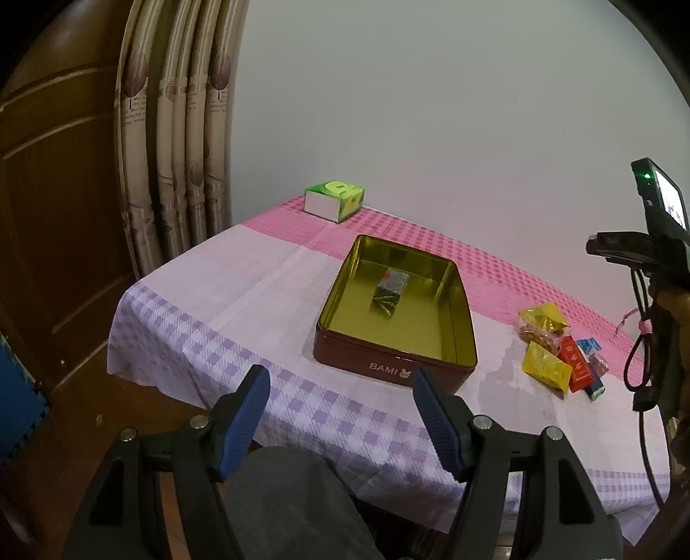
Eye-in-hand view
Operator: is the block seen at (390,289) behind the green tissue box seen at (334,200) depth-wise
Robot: No.
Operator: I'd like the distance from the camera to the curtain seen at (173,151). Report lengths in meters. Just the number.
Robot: 0.600
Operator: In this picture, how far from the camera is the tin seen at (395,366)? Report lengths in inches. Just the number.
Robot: 10.2
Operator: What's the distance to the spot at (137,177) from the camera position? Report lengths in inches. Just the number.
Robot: 20.9
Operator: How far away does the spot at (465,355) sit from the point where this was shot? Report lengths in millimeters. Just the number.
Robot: 278
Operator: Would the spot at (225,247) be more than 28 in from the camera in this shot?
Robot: No.
